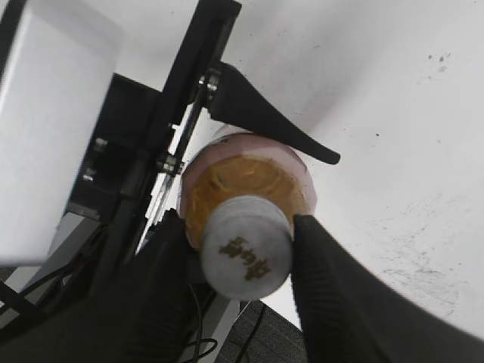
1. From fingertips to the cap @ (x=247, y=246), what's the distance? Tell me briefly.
Measured at the fingertips, my distance to the cap @ (x=247, y=246) is 1.6 centimetres.
